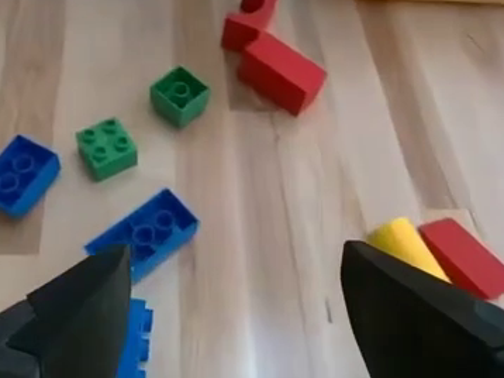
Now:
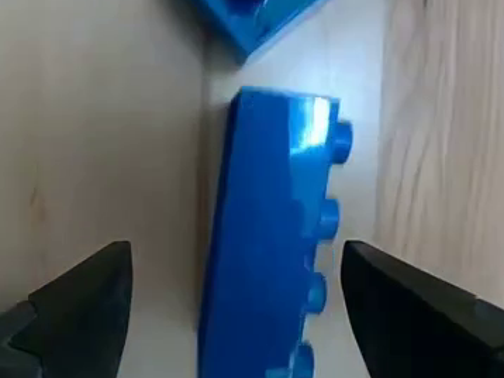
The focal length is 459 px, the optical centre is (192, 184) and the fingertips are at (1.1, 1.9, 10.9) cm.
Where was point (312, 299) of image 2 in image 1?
out of view
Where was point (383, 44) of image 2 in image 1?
[178, 286]
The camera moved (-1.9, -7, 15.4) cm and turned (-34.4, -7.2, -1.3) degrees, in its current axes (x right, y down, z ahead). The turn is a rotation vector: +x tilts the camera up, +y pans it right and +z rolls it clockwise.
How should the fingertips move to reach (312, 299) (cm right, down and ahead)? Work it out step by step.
Match in image 1: out of view, so can't triangulate
Estimated depth ~ 9.7 cm
Right of the camera = (x - centre x) * depth / focal length = (312 - 192) * 9.7 / 459 = 2.5 cm
Down from the camera = (y - centre y) * depth / focal length = (299 - 184) * 9.7 / 459 = 2.4 cm
From the fingertips = (right, down, depth) - fingertips = (2.5, 2.4, 9.7) - (1.1, 1.9, 10.9) = (1.4, 0.5, -1.2) cm
Would closing now pinch that exact spot? yes
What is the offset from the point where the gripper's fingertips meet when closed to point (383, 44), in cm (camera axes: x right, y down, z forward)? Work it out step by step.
Match in image 1: (178, 286)
Lens distortion: small
Without the rotation = (178, 286) rotated by (34.4, 7.2, 1.3) degrees = (239, 0)
Parallax in x = 239 - 383 = -144 px
Pixels from centre = 239 - 192 = 47 px
Depth = (focal length * move right - pixels from centre * move ahead) / parallax = (459 * (-1.9) - 47 * 15.4) / (-144) = (-872.1 - 723.8) / (-144) = -1595.9 / (-144) = 11.1 cm
Right of the camera = (x - centre x) * depth / focal length = (383 - 192) * 11.1 / 459 = 4.6 cm
Down from the camera = (y - centre y) * depth / focal length = (44 - 184) * 11.1 / 459 = -3.4 cm
From the fingertips = (right, down, depth) - fingertips = (4.6, -3.4, 11.1) - (1.1, 1.9, 10.9) = (3.5, -5.3, 0.2) cm
Would closing now pinch that exact spot? no
